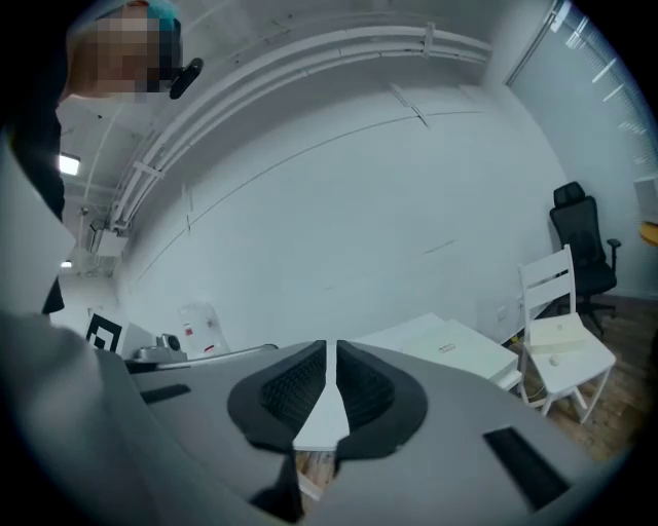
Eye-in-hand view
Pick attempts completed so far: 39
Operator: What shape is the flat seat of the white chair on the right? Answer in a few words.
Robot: Roughly square
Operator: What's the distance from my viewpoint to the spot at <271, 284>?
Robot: 42.7 in
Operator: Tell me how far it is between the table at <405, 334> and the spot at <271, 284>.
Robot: 36.0 in
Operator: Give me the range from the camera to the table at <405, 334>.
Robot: 26.9 in
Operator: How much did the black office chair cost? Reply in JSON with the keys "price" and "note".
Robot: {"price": null, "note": "The photo doesn't show what the chair cost."}
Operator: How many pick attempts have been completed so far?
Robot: So far, 39 pick attempts have been completed.
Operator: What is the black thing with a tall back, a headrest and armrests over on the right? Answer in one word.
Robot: Chair
